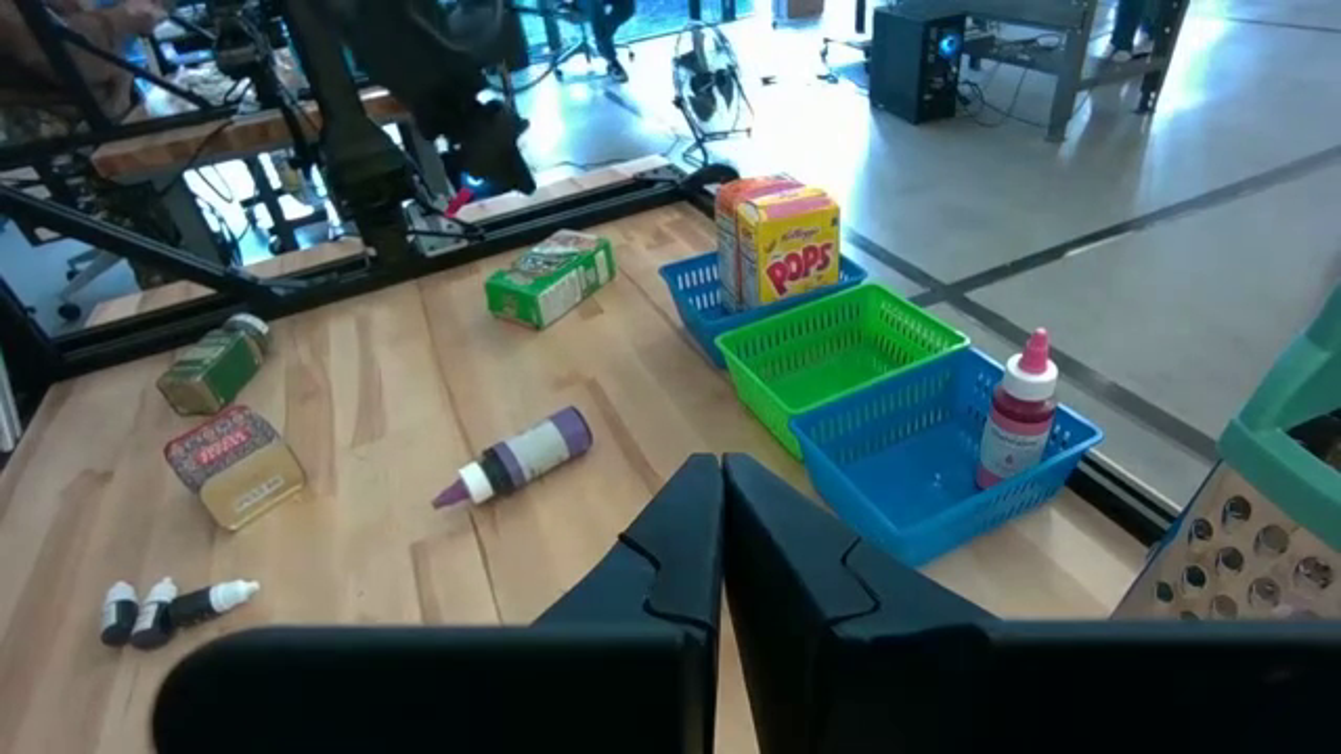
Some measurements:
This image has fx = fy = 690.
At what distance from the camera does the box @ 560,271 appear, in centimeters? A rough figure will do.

The box @ 560,271 sits about 67 cm away.

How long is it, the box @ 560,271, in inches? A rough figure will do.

I'd say 5 in.

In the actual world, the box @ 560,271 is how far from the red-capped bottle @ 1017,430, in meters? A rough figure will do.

approx 0.43 m

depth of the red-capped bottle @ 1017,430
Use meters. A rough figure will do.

It's roughly 0.40 m from the lens.

